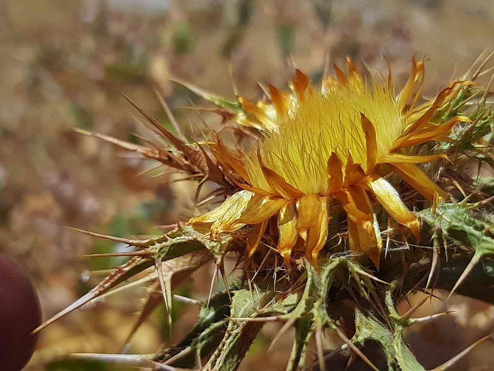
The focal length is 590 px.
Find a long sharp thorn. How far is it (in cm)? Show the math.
Position in the image: (100, 288)
Edge pixels: (31, 333), (147, 259)
Span in the image = √((147 - 31)² + (333 - 259)²) = 138 px
Actual span ≈ 1.2 cm
Distance from the camera = focal length · actual span / span in the image = 590 · 1.2 / 138 = 5.1 cm
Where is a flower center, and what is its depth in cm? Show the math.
Position in the image: (325, 134)
Edge pixels: (248, 174), (393, 99)
Span in the image = √((393 - 248)² + (174 - 99)²) = 163 px
Actual span ≈ 1.6 cm
Distance from the camera = focal length · actual span / span in the image = 590 · 1.6 / 163 = 5.8 cm
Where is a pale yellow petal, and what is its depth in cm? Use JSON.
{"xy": [318, 232], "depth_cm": 5.1}
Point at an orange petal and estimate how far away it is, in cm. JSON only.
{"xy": [361, 222], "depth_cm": 5.1}
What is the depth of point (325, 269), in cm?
4.9
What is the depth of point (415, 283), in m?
0.055
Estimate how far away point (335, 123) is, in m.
0.058
